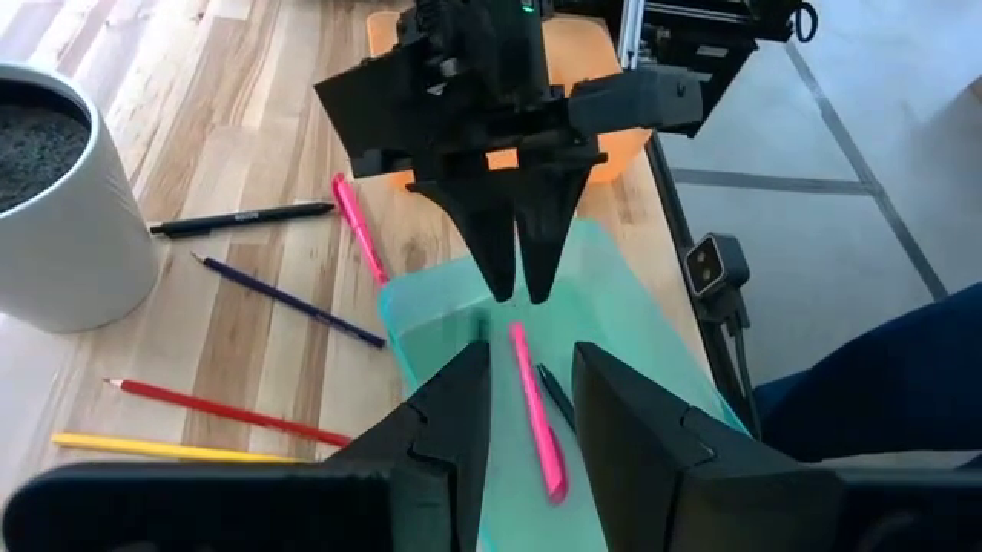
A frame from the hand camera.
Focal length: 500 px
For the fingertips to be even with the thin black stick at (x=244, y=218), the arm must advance 32 centimeters.
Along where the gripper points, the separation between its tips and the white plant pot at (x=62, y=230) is 17 centimeters.
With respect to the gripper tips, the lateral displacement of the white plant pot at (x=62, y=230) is 25 centimeters to the left.
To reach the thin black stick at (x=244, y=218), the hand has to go left.
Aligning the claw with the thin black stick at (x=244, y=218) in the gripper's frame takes 22 centimeters to the left and 4 centimeters down.
